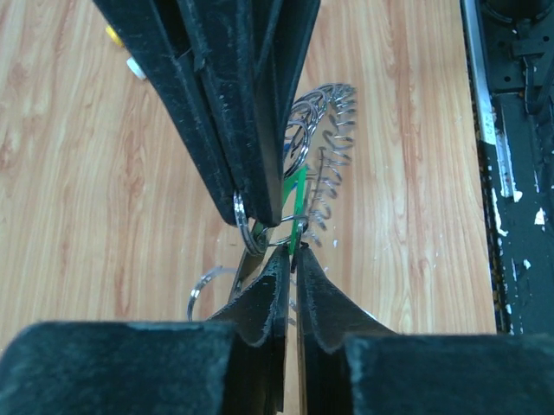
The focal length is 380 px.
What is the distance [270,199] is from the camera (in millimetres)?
99

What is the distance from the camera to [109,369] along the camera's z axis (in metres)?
0.032

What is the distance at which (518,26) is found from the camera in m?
0.358

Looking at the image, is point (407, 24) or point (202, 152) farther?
point (407, 24)

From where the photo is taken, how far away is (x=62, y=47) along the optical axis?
51.6 cm

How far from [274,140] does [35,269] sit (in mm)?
441

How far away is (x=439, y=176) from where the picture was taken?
35.1 cm

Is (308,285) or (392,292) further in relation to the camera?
(392,292)

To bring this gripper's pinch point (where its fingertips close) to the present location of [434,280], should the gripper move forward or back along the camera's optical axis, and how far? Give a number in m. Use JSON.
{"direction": "forward", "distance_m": 0.180}

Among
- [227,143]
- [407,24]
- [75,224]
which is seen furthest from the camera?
[75,224]

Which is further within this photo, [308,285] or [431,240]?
[431,240]

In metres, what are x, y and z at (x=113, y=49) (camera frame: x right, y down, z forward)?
(-0.209, -0.204, 0.493)

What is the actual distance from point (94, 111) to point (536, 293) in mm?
515

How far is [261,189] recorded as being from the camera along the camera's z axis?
0.096 metres

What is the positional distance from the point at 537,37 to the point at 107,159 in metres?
0.477

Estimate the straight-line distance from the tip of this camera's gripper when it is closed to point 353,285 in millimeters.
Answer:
214

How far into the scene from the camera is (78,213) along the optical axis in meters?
0.441

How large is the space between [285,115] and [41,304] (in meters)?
0.426

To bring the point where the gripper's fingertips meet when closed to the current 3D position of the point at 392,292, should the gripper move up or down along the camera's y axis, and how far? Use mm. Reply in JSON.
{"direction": "down", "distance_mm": 59}

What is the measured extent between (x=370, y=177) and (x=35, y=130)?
0.423 m

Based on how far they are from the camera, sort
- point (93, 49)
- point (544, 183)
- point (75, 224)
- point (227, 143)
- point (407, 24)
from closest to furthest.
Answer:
point (227, 143) → point (544, 183) → point (407, 24) → point (75, 224) → point (93, 49)

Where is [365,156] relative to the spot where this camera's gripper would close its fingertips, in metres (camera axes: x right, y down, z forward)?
(0.083, -0.070, 0.225)

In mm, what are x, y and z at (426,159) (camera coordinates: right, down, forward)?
(147, -47, 359)

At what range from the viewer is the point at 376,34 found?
1.336 feet

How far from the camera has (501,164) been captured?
34.0 centimetres

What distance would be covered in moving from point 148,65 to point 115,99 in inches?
17.16

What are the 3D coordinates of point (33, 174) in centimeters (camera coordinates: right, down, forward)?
(-29.7, -4.1, 47.1)
